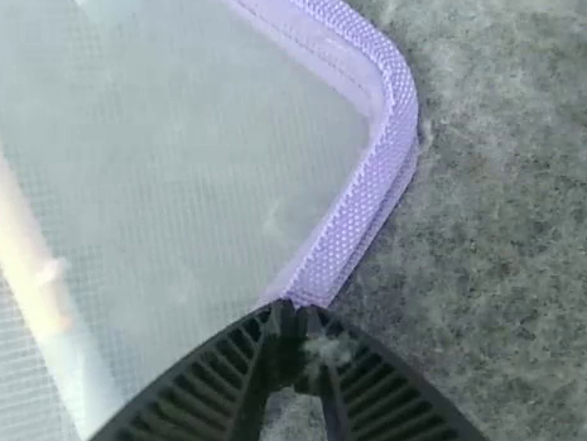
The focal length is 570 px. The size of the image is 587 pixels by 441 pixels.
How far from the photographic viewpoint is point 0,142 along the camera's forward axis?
0.16 meters

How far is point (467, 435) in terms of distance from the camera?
0.09 meters

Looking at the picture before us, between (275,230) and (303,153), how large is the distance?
2.1cm

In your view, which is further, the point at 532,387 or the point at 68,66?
the point at 68,66

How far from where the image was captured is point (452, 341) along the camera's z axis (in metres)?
0.13

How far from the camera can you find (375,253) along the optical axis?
5.58 inches

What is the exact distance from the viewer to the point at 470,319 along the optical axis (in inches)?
5.32

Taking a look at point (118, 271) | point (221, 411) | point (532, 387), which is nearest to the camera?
point (221, 411)

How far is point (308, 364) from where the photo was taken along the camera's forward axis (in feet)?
0.37

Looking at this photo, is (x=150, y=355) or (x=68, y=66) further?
(x=68, y=66)

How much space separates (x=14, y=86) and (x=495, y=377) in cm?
14.8

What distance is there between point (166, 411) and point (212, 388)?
0.01 m

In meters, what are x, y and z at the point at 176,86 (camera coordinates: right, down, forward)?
(-0.032, -0.036, 0.159)

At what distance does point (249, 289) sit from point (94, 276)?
0.132 feet

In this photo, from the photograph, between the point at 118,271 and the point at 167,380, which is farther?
the point at 118,271

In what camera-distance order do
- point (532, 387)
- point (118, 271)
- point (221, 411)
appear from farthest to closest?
point (118, 271), point (532, 387), point (221, 411)

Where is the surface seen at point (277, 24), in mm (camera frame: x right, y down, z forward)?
(-4, -52, 153)

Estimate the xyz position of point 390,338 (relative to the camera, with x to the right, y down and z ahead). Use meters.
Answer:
(0.024, 0.029, 0.137)

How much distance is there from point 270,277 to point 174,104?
0.178 ft

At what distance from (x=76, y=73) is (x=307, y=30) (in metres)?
0.07

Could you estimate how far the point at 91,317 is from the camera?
0.15m

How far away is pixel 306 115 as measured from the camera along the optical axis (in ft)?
0.49

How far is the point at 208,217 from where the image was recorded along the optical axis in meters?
0.15
